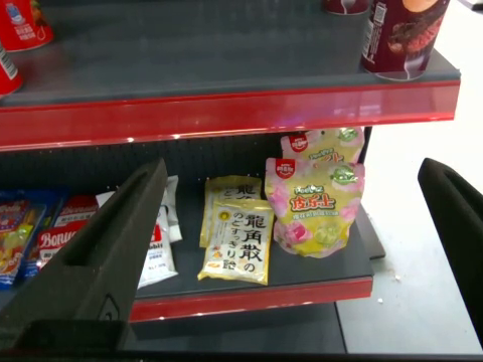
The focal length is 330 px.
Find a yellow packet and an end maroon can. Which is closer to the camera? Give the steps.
Yellow packet: pixel (236, 257), depth ≈ 65.6 cm
End maroon can: pixel (404, 21), depth ≈ 29.0 cm
Compare the depths: 29.0 < 65.6
Answer: end maroon can
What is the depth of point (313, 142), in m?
0.580
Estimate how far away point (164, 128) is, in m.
0.315
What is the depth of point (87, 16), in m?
0.485
